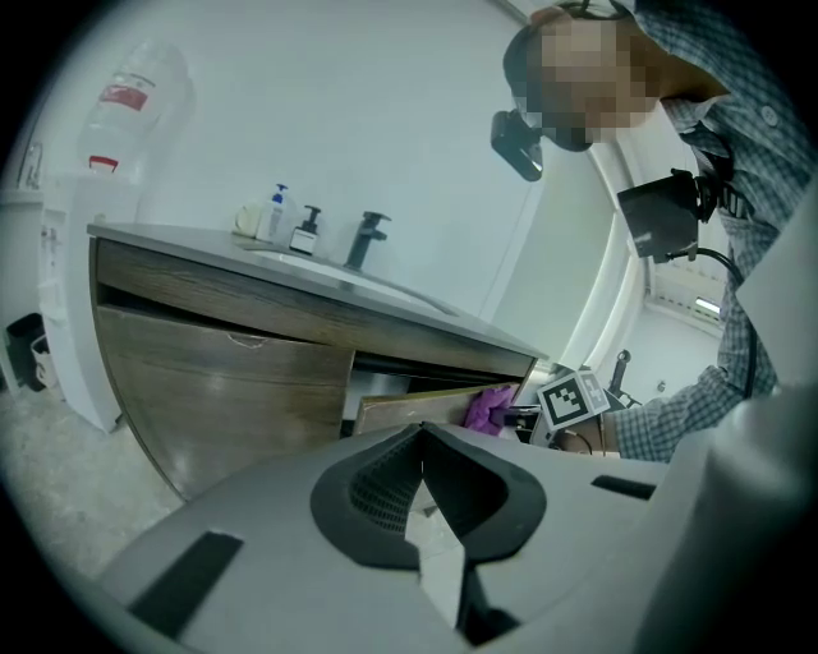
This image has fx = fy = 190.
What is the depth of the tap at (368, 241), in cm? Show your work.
Actual size ≈ 18.2 cm
Edges: (358, 270), (379, 213)
Size in pixels = √((379 - 358)² + (270 - 213)²) = 61 px
Depth = focal length · actual size / size in pixels = 190 · 18.2 / 61 = 56.7 cm
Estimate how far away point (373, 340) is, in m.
0.23
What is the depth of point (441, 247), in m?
0.72
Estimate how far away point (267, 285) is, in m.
0.16
